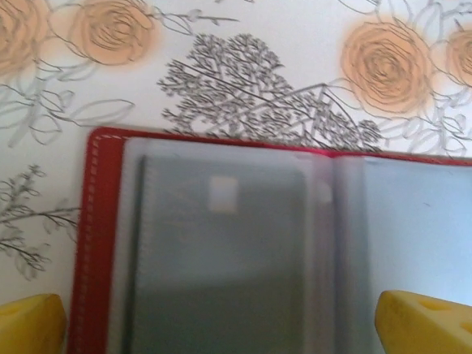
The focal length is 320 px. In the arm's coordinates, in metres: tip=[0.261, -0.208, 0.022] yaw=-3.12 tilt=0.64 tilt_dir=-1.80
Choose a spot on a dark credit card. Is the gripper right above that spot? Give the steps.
Dark credit card: at (220, 272)
Going straight down, the gripper lands at: (217, 303)
Offset right in the picture ≈ 0.001 m
Offset up in the picture ≈ 0.009 m
Picture right, in the arm's axes = (cos(yaw), sin(yaw)) = (cos(-3.12), sin(-3.12)) = (-1.000, -0.022)
Picture up, in the arm's axes = (-sin(yaw), cos(yaw)) = (0.022, -1.000)
Move = offset right × picture right + offset up × picture up = 0.001 × (-1.000, -0.022) + 0.009 × (0.022, -1.000) = (-0.001, -0.009) m
New position = tip + move = (0.261, -0.208) + (-0.001, -0.009) = (0.260, -0.217) m
Length of the move = √((-0.001)² + (-0.009)²) = 0.009 m
Lined up (within 0.02 m)? 0.009 < 0.02, so yes
